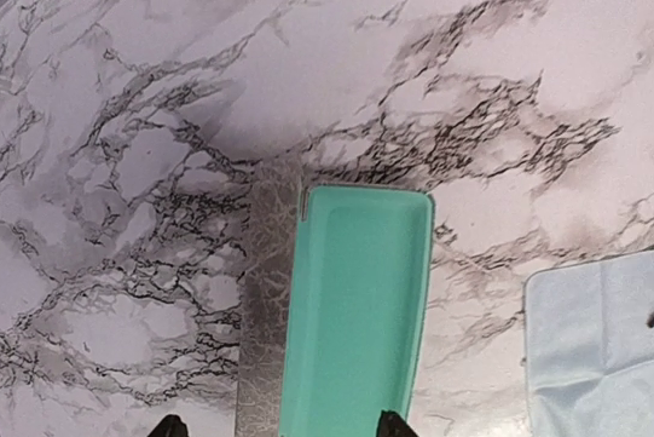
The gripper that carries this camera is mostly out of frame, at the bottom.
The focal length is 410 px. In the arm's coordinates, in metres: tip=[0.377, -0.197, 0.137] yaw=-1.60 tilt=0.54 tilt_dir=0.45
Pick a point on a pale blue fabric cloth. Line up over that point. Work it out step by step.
Pale blue fabric cloth: pixel (590, 339)
Going straight down, the gripper lands at: (344, 327)
Offset right in the image ≈ 0.144 m
Offset up in the image ≈ -0.012 m
Image right, in the arm's axes = (cos(yaw), sin(yaw)) = (cos(-1.60), sin(-1.60)) = (-0.029, -1.000)
Image up, in the arm's axes = (-sin(yaw), cos(yaw)) = (1.000, -0.029)
Move = offset right × image right + offset up × image up = 0.144 × (-0.029, -1.000) + (-0.012) × (1.000, -0.029) = (-0.016, -0.144) m
Goal = tip + move = (0.377, -0.197) + (-0.016, -0.144) = (0.361, -0.341) m
Distance to move = √((-0.016)² + (-0.144)²) = 0.145 m
Lined up already (within 0.02 m)? 0.145 ≥ 0.02, so no
